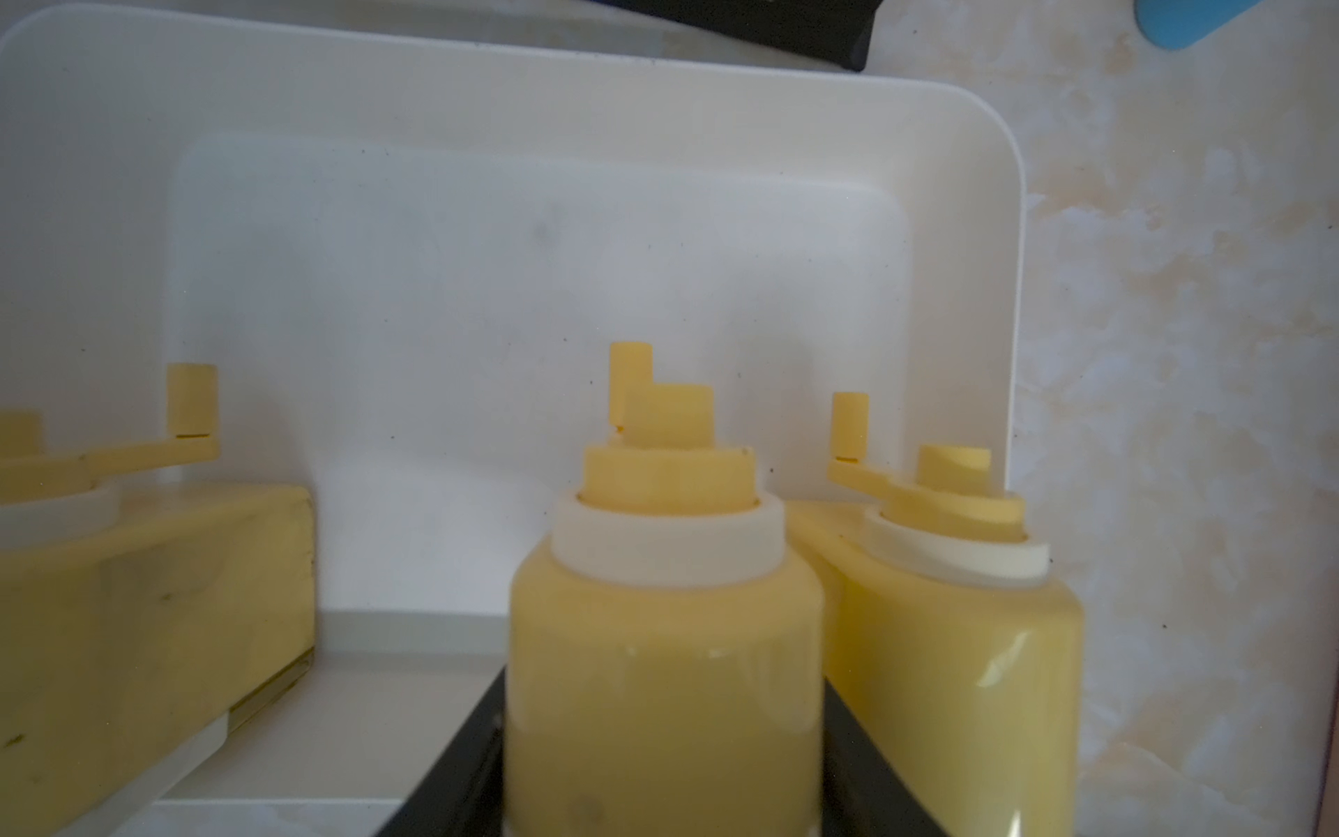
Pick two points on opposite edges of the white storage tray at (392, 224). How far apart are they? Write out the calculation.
Actual size ≈ 15.9 cm
Edges: (470, 612), (522, 49)
Size in pixels = √((522 − 470)² + (612 − 49)²) = 565 px
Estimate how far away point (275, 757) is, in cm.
12.9
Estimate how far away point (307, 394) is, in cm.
15.5
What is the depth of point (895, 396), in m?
0.167
